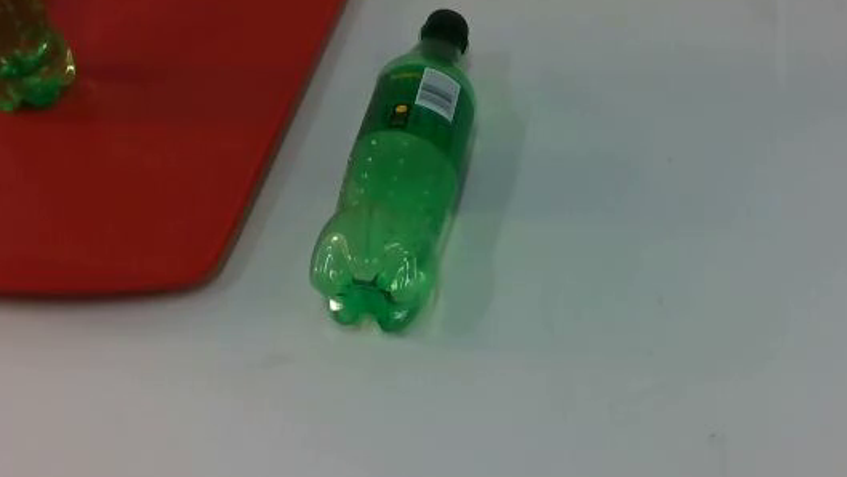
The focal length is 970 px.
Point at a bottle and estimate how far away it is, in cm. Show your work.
Position in the image: (377, 248)
Endpoints: (352, 155), (460, 183)
Size in pixels = √((460 - 352)² + (183 - 155)²) = 112 px
Actual size ≈ 6.1 cm
Distance = focal length × actual size / size in pixels = 970 × 6.1 / 112 = 52.8 cm
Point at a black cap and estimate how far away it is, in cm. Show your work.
Position in the image: (447, 28)
Endpoints: (426, 21), (468, 35)
Size in pixels = √((468 - 426)² + (35 - 21)²) = 44 px
Actual size ≈ 2.8 cm
Distance = focal length × actual size / size in pixels = 970 × 2.8 / 44 = 61.7 cm
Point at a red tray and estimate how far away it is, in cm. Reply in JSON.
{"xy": [196, 16], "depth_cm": 70.2}
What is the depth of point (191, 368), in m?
0.499
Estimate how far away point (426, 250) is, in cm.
50.0
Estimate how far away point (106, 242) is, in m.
0.557
